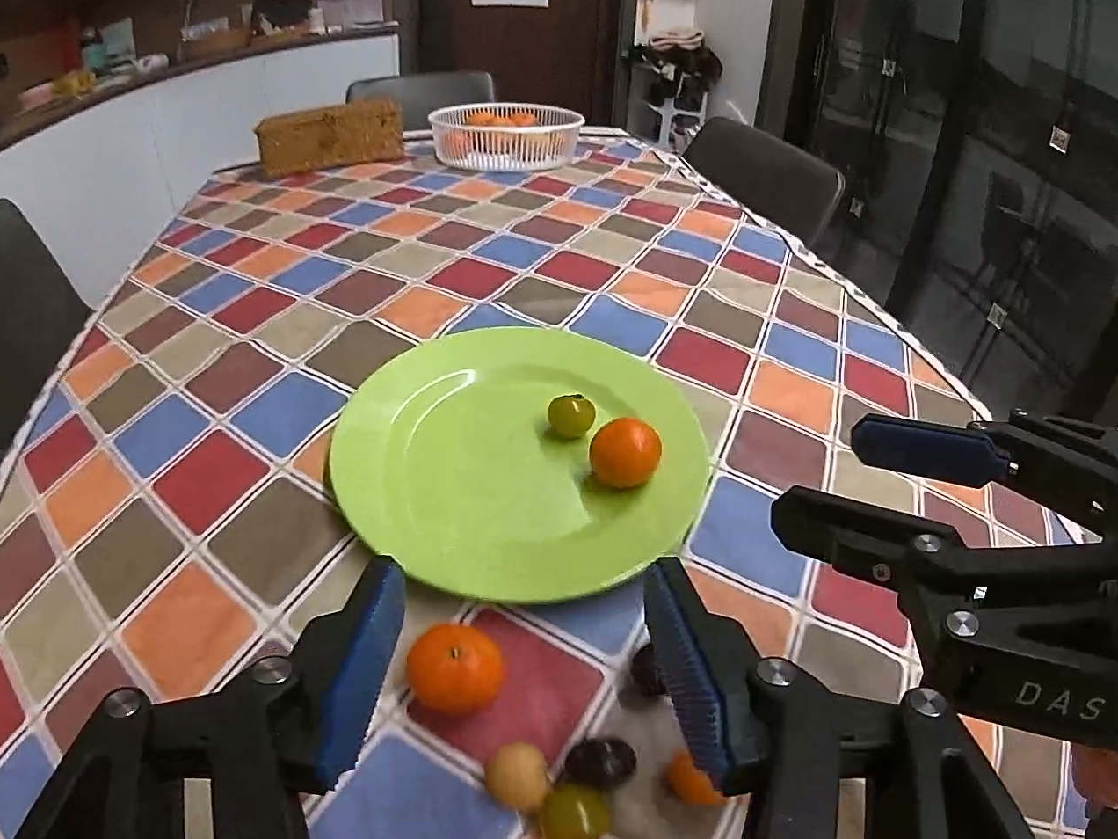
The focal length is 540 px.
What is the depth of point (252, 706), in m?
0.069
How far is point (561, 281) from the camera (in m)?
0.495
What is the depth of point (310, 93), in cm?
148.2
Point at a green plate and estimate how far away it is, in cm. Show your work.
Pixel: (449, 473)
Edges: (329, 465), (708, 465)
Size in pixels = 708 − 329 = 379 px
Real size ≈ 21.5 cm
Distance = focal length × real size / size in pixels = 540 × 21.5 / 379 = 30.6 cm
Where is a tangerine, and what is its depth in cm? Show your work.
Pixel: (625, 449)
Edges: (589, 453), (661, 453)
Size in pixels = 661 − 589 = 72 px
Real size ≈ 4.0 cm
Distance = focal length × real size / size in pixels = 540 × 4.0 / 72 = 30.0 cm
